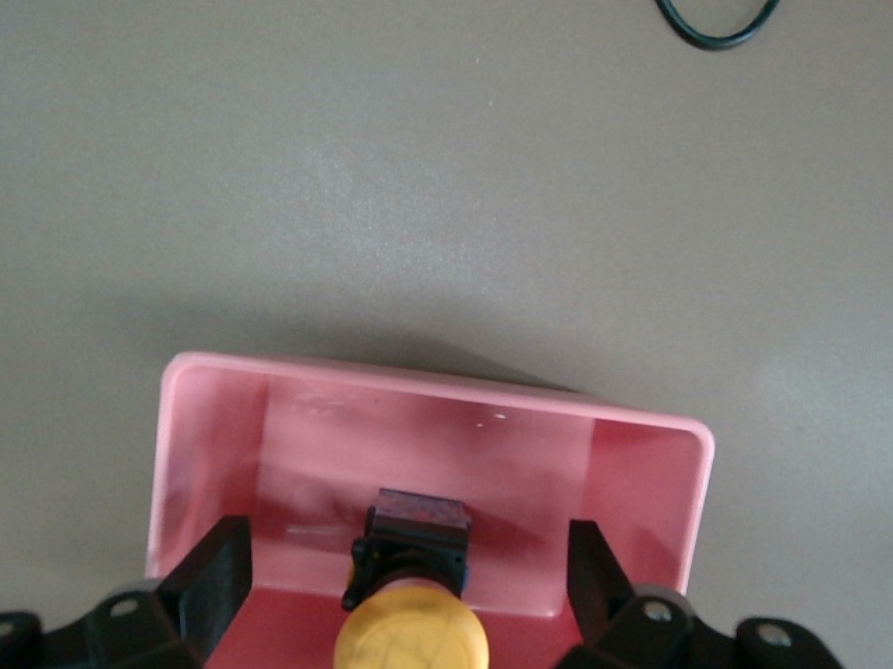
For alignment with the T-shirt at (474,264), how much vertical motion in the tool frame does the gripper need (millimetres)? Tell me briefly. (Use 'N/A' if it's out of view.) N/A
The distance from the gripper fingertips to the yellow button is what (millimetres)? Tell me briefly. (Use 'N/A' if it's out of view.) Approximately 37 millimeters.
